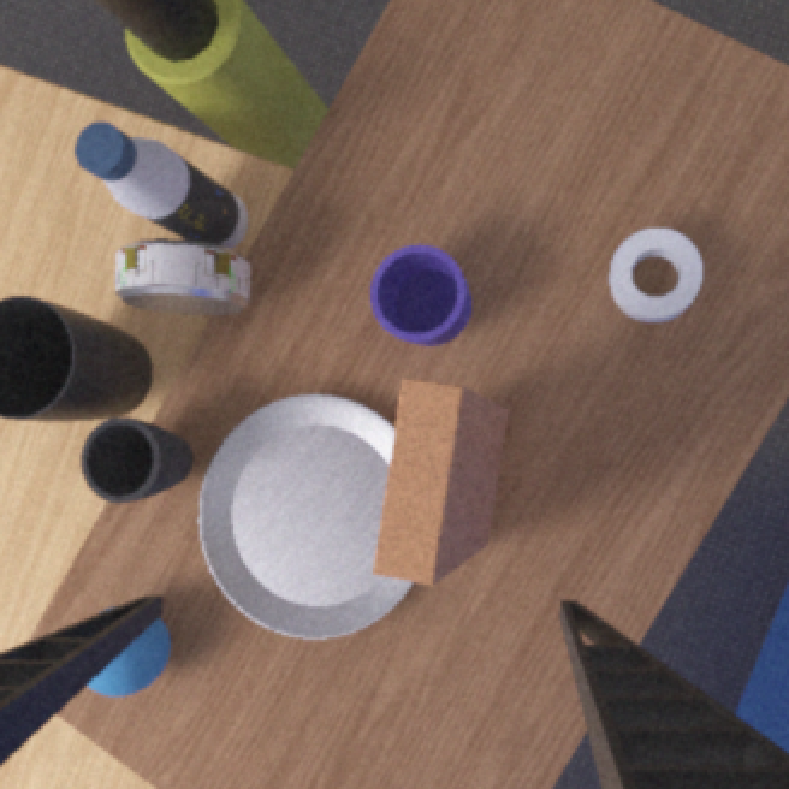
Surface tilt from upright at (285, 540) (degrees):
90°
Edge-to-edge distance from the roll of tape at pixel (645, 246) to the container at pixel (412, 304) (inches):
3.7 inches
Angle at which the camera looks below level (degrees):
74°
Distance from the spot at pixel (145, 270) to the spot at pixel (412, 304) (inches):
6.8 inches
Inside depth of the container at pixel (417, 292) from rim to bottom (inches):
1.5 inches
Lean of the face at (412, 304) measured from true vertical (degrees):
89°
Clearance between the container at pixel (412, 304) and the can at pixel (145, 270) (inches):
3.5 inches
